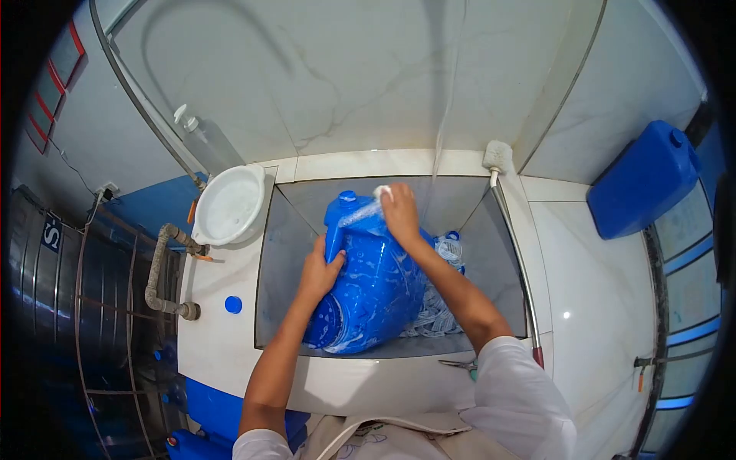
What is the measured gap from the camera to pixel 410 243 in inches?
16.33

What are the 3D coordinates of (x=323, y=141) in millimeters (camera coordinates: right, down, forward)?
(-126, -227, 572)

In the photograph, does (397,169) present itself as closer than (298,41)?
No

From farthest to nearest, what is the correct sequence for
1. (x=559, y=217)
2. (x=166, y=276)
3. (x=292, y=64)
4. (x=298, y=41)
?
(x=166, y=276) → (x=559, y=217) → (x=292, y=64) → (x=298, y=41)

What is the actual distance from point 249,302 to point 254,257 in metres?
0.109

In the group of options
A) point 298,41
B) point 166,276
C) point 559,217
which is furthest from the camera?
point 166,276

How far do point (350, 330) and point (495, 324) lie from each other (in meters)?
0.256

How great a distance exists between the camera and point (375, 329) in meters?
0.455

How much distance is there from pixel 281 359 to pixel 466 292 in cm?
30.8

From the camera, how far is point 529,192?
52.4 centimetres

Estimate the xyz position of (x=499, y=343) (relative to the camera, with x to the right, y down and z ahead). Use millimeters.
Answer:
(166, 148, 250)

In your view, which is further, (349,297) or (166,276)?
(166,276)

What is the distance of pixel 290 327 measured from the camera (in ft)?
1.104

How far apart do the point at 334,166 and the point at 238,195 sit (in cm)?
25.6

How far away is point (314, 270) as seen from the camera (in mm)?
396

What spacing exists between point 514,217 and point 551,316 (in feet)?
0.845

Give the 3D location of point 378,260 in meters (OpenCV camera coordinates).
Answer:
(0.013, 0.061, 0.461)

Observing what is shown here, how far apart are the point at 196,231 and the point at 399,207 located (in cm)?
47.4

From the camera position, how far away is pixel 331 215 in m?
0.458

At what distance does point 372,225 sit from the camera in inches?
17.15

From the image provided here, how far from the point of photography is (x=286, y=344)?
0.315m

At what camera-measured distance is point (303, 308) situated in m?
0.359

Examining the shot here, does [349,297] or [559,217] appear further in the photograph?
[559,217]
